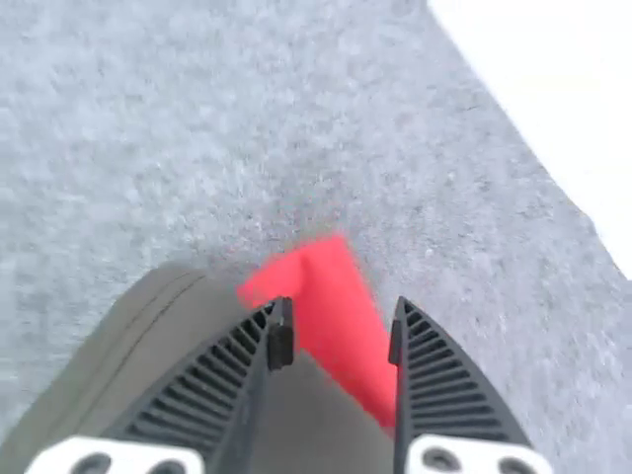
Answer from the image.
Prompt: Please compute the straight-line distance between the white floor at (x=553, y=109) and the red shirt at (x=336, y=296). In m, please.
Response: Straight line: 0.278 m.

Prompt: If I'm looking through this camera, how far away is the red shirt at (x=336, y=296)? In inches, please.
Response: Approximately 10.0 in.

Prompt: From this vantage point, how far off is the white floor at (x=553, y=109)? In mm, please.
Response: The camera is 390 mm from the white floor at (x=553, y=109).

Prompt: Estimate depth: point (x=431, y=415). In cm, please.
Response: 8.7 cm, roughly.

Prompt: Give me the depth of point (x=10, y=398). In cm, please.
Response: Somewhere near 20.1 cm.

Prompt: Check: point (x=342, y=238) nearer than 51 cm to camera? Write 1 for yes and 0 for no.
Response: 1

